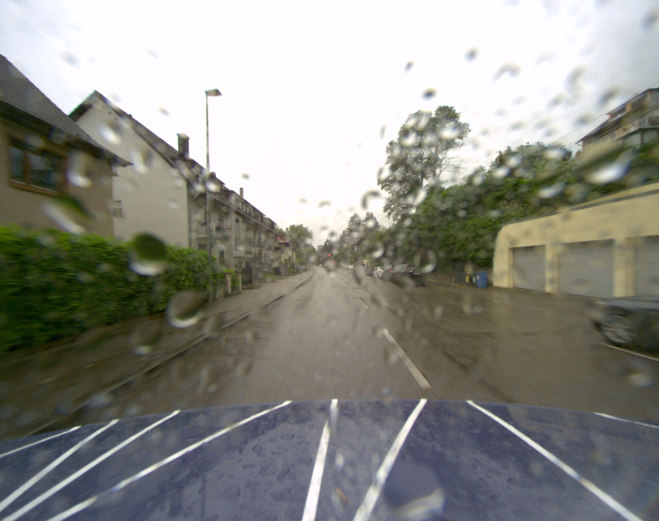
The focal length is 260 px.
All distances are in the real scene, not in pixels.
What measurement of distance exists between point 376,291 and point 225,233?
1306 cm

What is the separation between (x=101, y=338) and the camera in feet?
19.8

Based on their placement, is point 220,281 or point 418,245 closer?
point 220,281

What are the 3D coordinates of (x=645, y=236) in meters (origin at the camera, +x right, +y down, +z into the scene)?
(10.37, -0.78, 8.38)

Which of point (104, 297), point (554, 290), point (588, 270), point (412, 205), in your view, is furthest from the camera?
point (412, 205)

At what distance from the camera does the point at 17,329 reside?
4383 mm

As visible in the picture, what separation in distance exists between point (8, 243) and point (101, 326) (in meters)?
2.24

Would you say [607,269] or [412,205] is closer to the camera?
[607,269]

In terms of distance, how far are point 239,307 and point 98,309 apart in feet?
16.6

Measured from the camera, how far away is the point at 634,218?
8.72 metres

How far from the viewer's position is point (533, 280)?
13423 millimetres

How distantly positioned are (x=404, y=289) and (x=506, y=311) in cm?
579

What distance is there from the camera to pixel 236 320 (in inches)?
320

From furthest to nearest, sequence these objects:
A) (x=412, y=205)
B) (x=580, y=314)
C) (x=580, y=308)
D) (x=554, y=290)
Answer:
(x=412, y=205) → (x=554, y=290) → (x=580, y=308) → (x=580, y=314)

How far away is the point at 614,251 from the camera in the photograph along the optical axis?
31.6ft

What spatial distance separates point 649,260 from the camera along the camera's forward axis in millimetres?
8526

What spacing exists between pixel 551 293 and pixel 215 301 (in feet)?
50.4

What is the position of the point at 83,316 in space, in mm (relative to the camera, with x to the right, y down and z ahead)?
(-4963, 1132, 5414)

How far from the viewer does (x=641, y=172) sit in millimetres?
14672

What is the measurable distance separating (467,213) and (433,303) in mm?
11183

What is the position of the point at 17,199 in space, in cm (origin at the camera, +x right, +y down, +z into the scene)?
(-968, -189, 848)

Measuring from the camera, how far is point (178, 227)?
18.0m

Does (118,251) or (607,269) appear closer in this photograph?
(118,251)
